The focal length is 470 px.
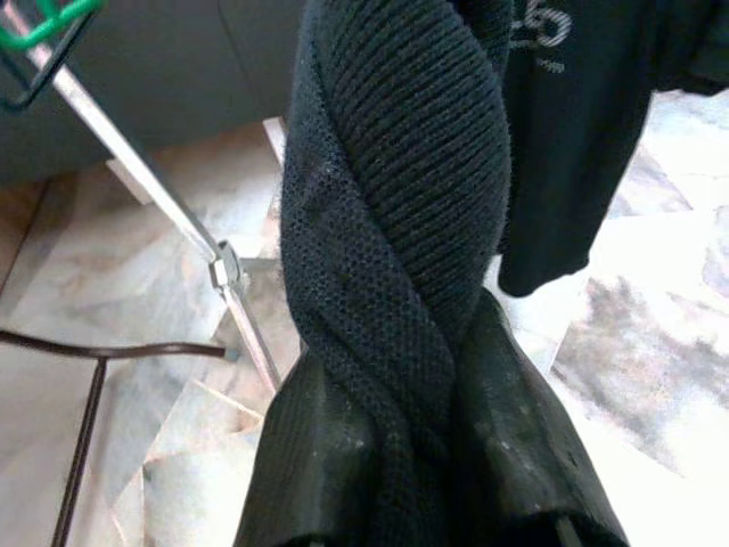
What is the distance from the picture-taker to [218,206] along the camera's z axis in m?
1.058

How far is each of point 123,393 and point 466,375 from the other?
0.921 metres

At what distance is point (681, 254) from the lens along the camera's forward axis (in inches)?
30.95

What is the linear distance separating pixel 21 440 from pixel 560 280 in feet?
3.264

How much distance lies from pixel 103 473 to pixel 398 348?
0.892 meters

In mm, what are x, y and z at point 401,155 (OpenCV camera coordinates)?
(4, -15, 58)

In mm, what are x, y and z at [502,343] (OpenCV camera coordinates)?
(19, 10, 66)

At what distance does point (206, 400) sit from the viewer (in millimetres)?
795

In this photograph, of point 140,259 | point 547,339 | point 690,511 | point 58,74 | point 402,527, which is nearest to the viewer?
point 402,527

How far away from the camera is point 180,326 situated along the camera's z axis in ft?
2.920

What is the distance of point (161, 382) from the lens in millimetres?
832

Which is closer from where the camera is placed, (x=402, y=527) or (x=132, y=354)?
(x=402, y=527)

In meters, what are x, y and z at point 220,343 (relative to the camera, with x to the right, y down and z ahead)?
(-0.274, 0.128, 0.851)

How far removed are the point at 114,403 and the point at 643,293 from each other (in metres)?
0.937

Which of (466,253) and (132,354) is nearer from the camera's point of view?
(466,253)

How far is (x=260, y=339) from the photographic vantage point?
2.003 feet

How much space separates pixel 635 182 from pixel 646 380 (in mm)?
403

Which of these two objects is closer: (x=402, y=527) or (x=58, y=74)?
(x=402, y=527)

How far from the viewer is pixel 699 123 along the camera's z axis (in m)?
0.934

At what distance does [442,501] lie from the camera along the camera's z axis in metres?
0.060

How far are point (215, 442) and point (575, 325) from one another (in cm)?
61.8

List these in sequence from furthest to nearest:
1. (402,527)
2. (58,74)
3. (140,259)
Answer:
(140,259), (58,74), (402,527)

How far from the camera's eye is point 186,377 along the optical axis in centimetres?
82.7
